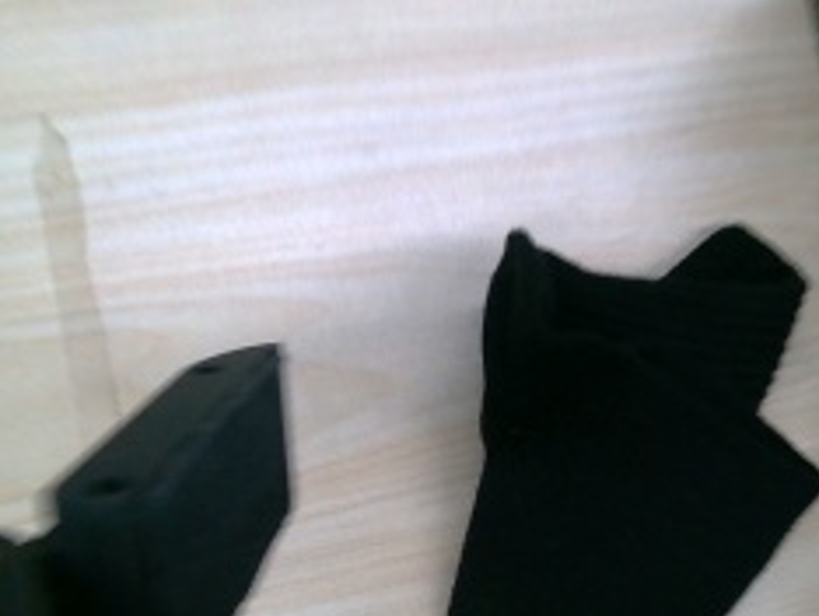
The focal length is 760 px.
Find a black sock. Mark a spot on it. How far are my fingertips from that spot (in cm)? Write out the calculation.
Where the fingertips would meet: at (587, 435), depth ≈ 11.2 cm
Black sock: at (645, 495), depth ≈ 18.7 cm
Forward = object depth − fingertip depth = 18.7 − 11.2 = 7.5 cm
Right of the fingertips ≈ 2.2 cm
Down from the fingertips ≈ 1.9 cm
Distance = √(forward² + right² + down²) = √(7.5² + 2.2² + 1.9²) = 8.0 cm
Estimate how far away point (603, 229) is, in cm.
19.7
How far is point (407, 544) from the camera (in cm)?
18.4
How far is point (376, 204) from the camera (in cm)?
19.1
